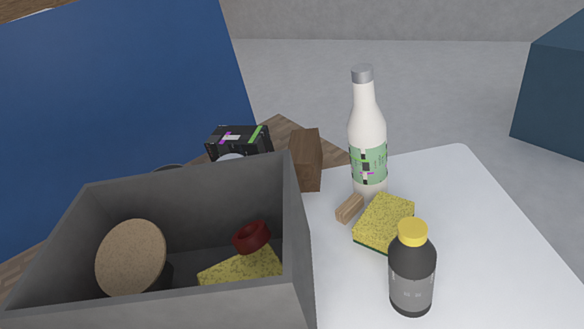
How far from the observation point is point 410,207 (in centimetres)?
51.8

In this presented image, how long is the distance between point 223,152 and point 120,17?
388 millimetres

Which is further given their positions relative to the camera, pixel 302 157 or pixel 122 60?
pixel 122 60

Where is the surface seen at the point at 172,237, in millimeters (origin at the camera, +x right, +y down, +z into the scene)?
(-193, 118, 550)

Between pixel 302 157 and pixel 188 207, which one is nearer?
pixel 188 207

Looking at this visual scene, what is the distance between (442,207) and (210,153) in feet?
1.48

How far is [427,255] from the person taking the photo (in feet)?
1.18

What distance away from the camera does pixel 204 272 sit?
42.6 cm

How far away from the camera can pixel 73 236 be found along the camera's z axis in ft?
1.44

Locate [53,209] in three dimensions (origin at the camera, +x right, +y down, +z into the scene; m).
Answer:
(-0.590, 0.112, 0.840)

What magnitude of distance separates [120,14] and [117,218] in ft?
1.60

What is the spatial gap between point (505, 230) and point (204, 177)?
43.6 centimetres

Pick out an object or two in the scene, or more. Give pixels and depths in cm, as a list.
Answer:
- sponge [381, 221]: 50.7 cm
- coaster [130, 258]: 40.4 cm
- bottle [411, 268]: 36.1 cm
- block [349, 208]: 54.9 cm

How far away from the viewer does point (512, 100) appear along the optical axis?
218.9cm

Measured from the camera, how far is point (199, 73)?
912 mm

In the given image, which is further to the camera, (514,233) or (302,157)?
(302,157)

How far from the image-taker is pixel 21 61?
2.255ft

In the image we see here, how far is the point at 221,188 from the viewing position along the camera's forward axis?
0.49m
